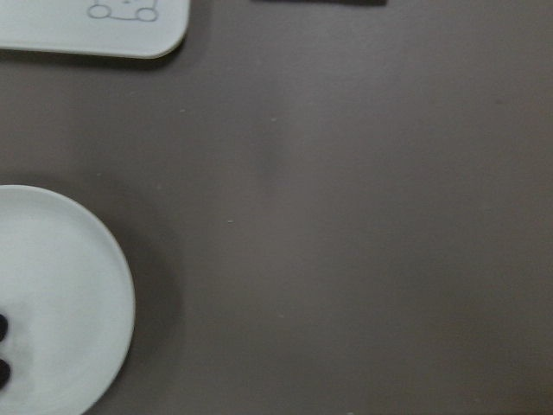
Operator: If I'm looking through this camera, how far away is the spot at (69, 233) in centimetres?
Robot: 33.8
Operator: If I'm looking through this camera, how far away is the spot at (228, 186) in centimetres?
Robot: 34.9
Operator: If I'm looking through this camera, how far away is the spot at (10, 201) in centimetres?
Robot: 32.8
